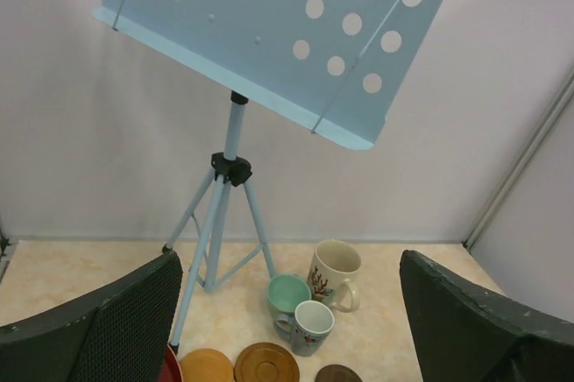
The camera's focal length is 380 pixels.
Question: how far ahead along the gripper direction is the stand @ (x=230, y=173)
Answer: 31.5 centimetres in the pointing direction.

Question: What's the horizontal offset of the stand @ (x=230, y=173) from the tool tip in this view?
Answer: Roughly 8.7 centimetres left for the stand @ (x=230, y=173).

